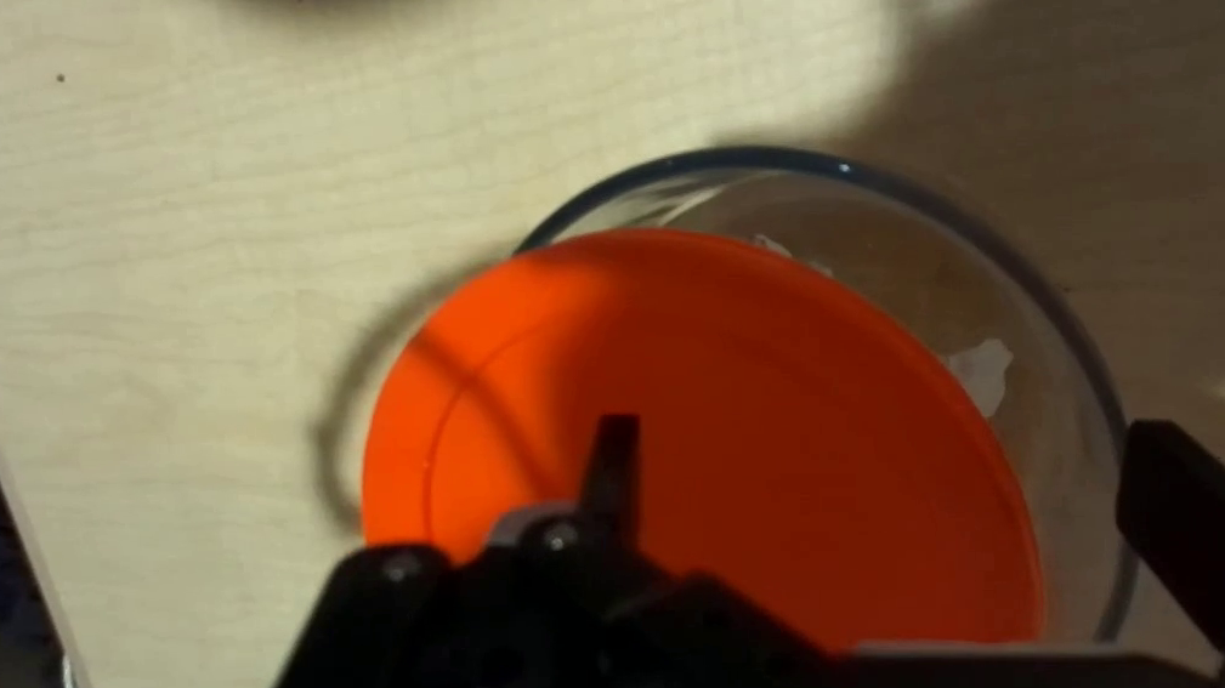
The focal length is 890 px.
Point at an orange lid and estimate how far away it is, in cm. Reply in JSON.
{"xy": [829, 490], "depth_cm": 17.0}
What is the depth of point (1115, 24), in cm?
20.4
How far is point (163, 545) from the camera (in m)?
0.38
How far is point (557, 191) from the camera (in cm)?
26.4
